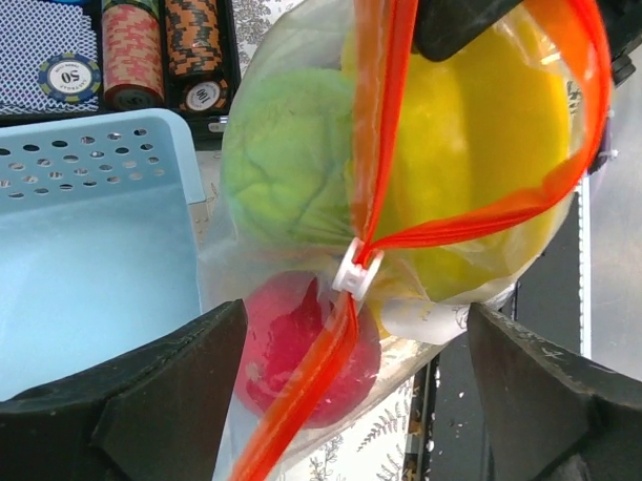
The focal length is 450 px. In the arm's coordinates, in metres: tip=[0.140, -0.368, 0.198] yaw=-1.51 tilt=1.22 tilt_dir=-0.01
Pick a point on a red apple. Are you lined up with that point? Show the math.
Red apple: pixel (289, 307)
Where the gripper would land if lowered vertically: (354, 313)
Offset right in the picture ~ -0.022 m
Offset up in the picture ~ 0.003 m
Picture right, in the arm's axes = (cos(yaw), sin(yaw)) = (cos(-1.51), sin(-1.51)) = (0.061, -0.998)
Picture up, in the arm's axes = (-sin(yaw), cos(yaw)) = (0.998, 0.061)
Move = offset right * picture right + offset up * picture up = -0.022 * (0.061, -0.998) + 0.003 * (0.998, 0.061) = (0.002, 0.022) m
Goal = tip + move = (0.140, -0.368) + (0.002, 0.022) = (0.142, -0.346) m
Length of the move = sqrt(0.002**2 + 0.022**2) = 0.022 m
Lined up (within 0.02 m)? 0.022 >= 0.02, so no
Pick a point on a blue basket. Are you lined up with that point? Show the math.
Blue basket: pixel (57, 263)
Where the gripper would land if lowered vertically: (354, 313)
Offset right in the picture ~ -0.177 m
Offset up in the picture ~ 0.067 m
Picture right, in the arm's axes = (cos(yaw), sin(yaw)) = (cos(-1.51), sin(-1.51)) = (0.061, -0.998)
Picture up, in the arm's axes = (-sin(yaw), cos(yaw)) = (0.998, 0.061)
Move = offset right * picture right + offset up * picture up = -0.177 * (0.061, -0.998) + 0.067 * (0.998, 0.061) = (0.056, 0.181) m
Goal = tip + move = (0.140, -0.368) + (0.056, 0.181) = (0.196, -0.187) m
Length of the move = sqrt(0.056**2 + 0.181**2) = 0.189 m
Lined up (within 0.02 m)? 0.189 >= 0.02, so no
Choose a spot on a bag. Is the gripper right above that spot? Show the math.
Bag: pixel (407, 162)
Where the gripper would land if lowered vertically: (354, 313)
Offset right in the picture ~ 0.003 m
Offset up in the picture ~ 0.027 m
Picture right, in the arm's axes = (cos(yaw), sin(yaw)) = (cos(-1.51), sin(-1.51)) = (0.061, -0.998)
Picture up, in the arm's axes = (-sin(yaw), cos(yaw)) = (0.998, 0.061)
Move = offset right * picture right + offset up * picture up = 0.003 * (0.061, -0.998) + 0.027 * (0.998, 0.061) = (0.027, -0.001) m
Goal = tip + move = (0.140, -0.368) + (0.027, -0.001) = (0.167, -0.369) m
Length of the move = sqrt(0.027**2 + (-0.001)**2) = 0.027 m
Lined up (within 0.02 m)? 0.027 >= 0.02, so no
